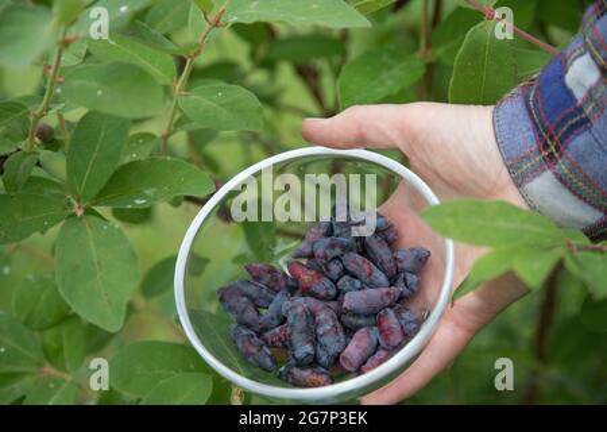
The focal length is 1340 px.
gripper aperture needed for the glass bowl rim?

4.6 inches.

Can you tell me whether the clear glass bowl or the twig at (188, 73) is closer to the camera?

The twig.

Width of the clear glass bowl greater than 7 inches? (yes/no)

No.

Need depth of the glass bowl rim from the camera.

22.0 inches.

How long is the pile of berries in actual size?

3.7 inches.

